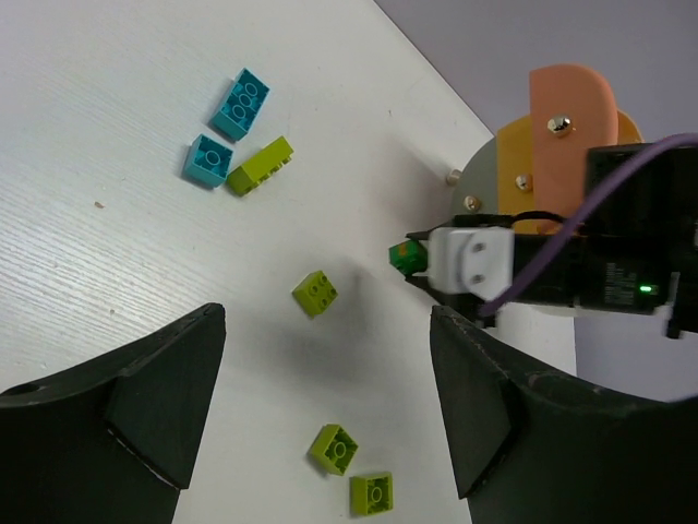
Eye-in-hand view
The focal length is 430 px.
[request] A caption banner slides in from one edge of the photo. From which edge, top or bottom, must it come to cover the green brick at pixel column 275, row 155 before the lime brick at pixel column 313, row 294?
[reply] Top.
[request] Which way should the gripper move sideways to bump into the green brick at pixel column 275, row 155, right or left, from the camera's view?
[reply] Left.
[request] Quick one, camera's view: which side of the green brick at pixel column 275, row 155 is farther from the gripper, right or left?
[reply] Left.
